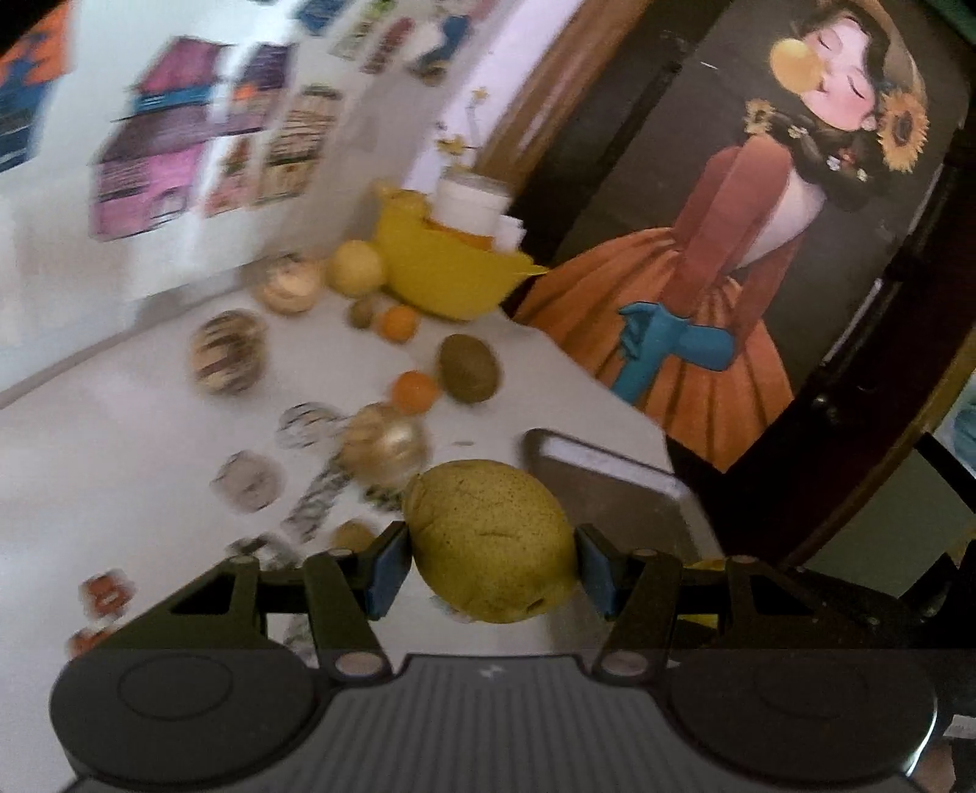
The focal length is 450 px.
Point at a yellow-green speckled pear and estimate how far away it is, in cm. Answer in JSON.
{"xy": [491, 540], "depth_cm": 12.6}
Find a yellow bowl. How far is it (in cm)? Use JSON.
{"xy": [446, 275], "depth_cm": 43.8}
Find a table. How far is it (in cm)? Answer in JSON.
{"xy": [122, 440], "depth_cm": 17.0}
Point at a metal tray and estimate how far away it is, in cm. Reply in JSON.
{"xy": [617, 488], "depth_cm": 40.0}
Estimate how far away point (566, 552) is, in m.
0.13
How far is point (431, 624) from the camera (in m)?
0.20
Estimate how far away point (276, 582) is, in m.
0.09
